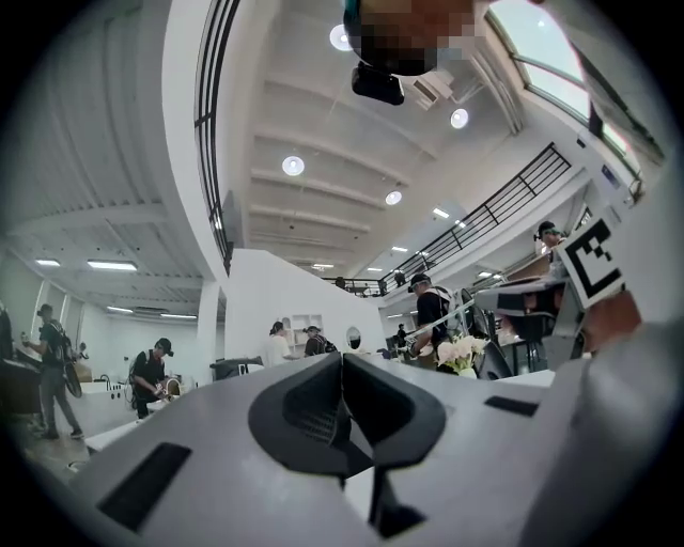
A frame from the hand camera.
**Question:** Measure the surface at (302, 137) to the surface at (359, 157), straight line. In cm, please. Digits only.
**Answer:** 196.5

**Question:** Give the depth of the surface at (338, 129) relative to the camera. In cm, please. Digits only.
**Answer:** 392.0

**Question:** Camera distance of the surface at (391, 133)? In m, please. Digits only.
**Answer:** 4.117

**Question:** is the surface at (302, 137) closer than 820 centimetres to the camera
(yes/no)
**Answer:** Yes

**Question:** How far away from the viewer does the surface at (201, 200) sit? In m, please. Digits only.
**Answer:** 1.544

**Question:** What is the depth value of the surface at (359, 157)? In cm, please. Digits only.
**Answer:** 477.7

